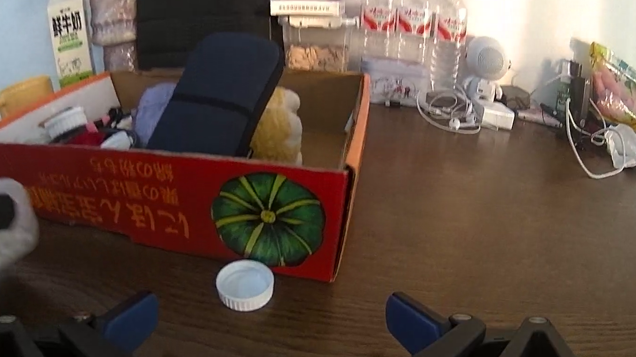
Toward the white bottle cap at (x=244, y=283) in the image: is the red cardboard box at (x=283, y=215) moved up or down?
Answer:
Down.
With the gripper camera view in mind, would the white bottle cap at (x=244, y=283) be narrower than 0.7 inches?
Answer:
No.
